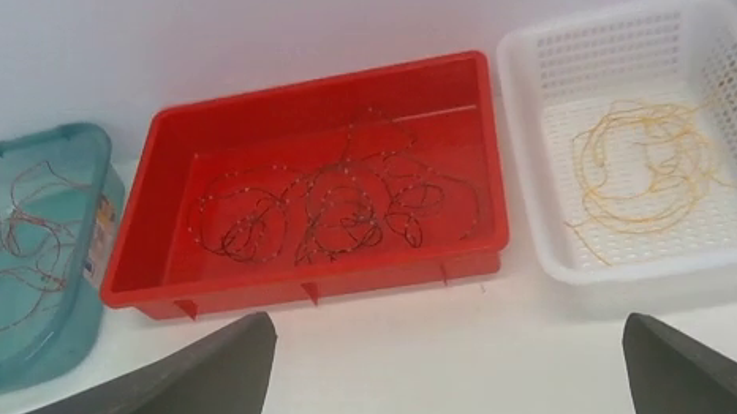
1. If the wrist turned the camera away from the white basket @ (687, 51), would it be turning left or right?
left
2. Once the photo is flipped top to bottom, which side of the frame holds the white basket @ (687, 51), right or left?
right
